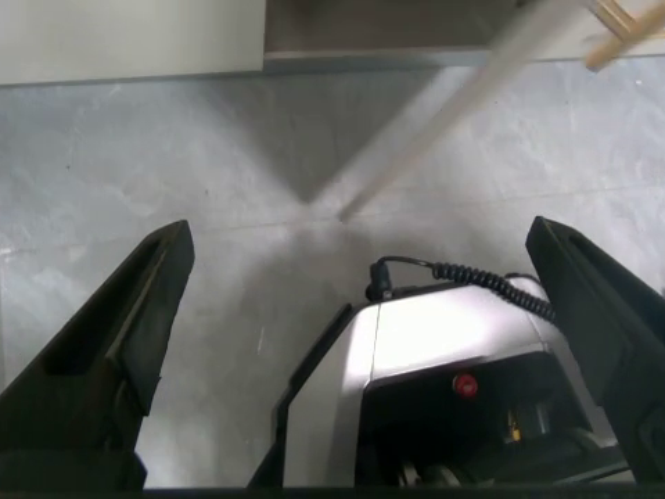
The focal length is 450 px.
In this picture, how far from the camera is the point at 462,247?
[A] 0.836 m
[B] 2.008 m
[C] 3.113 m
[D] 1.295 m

A

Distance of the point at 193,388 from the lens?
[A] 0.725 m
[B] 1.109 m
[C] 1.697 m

A

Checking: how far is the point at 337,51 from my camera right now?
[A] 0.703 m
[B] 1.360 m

A

